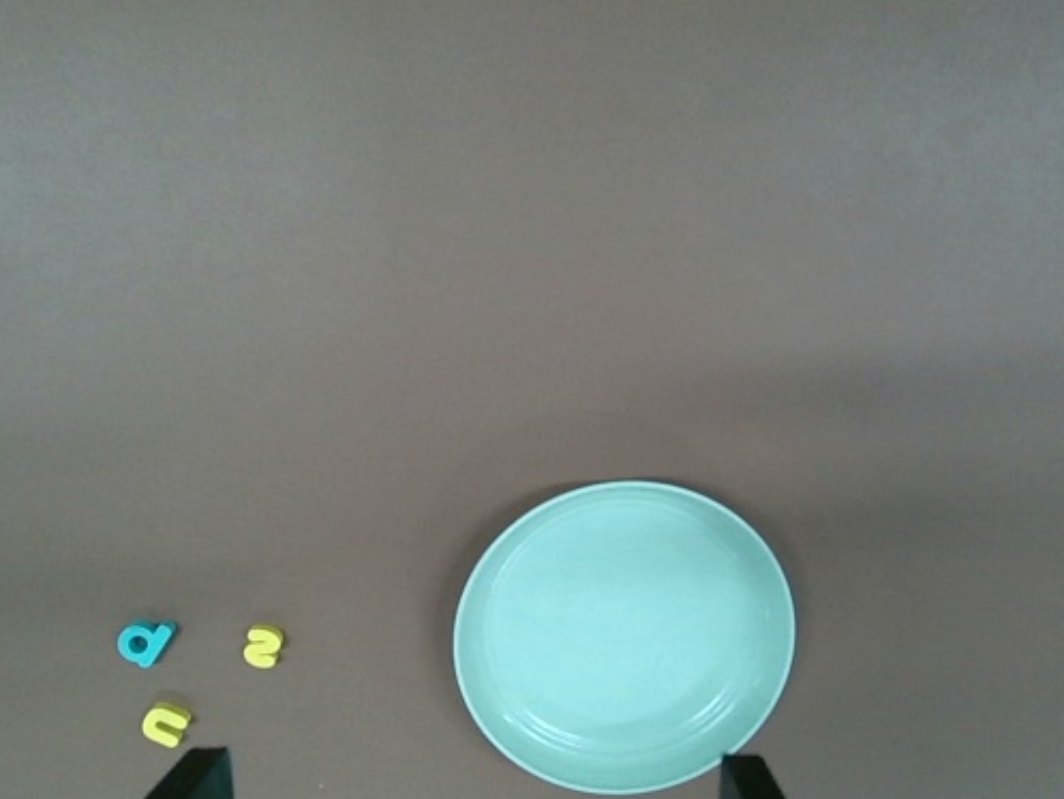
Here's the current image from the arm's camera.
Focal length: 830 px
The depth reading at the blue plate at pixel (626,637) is 49.9 centimeters.
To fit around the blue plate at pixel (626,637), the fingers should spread 19.6 centimeters.
